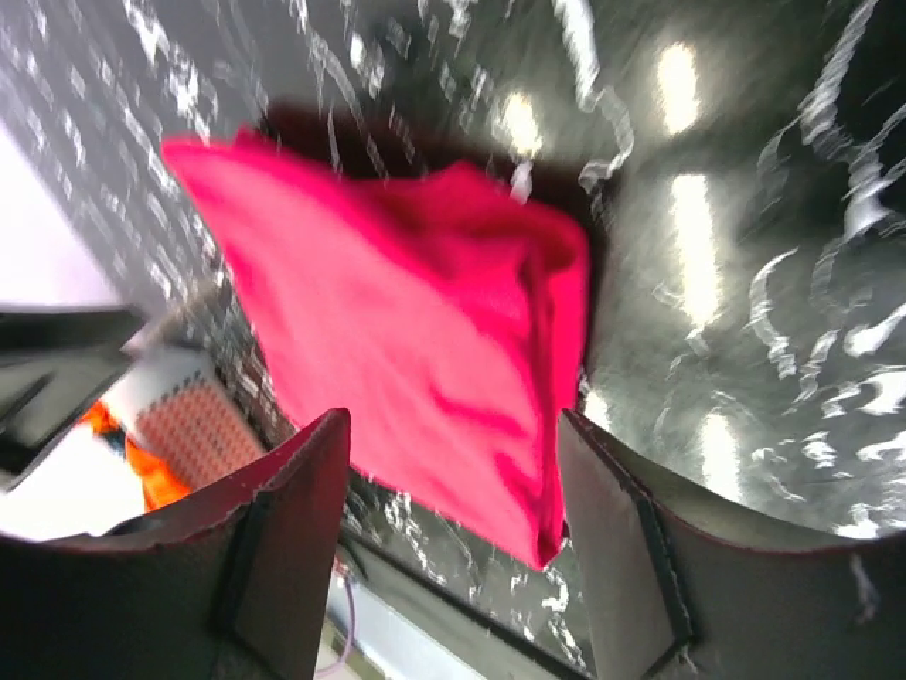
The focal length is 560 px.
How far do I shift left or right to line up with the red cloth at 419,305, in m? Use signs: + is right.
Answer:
-0.012
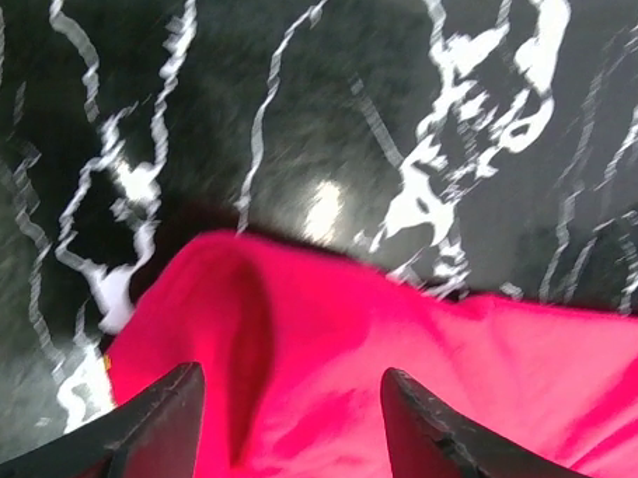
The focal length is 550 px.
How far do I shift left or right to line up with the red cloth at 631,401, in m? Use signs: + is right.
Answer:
0.179
